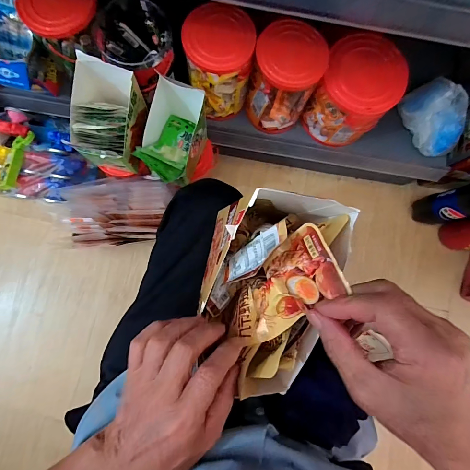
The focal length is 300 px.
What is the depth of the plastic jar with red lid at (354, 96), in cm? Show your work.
Opposite edges: (381, 35), (333, 147)
Actual span: about 25.7 cm
Apparent span = sqrt((381 - 333)^2 + (147 - 35)^2) = 122 px
Depth = focal length * actual span / apparent span = 300 * 25.7 / 122 = 63.2 cm
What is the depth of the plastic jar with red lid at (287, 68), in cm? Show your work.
Opposite edges: (297, 20), (278, 133)
Actual span: about 23.9 cm
Apparent span = sqrt((297 - 278)^2 + (133 - 20)^2) = 115 px
Depth = focal length * actual span / apparent span = 300 * 23.9 / 115 = 62.3 cm
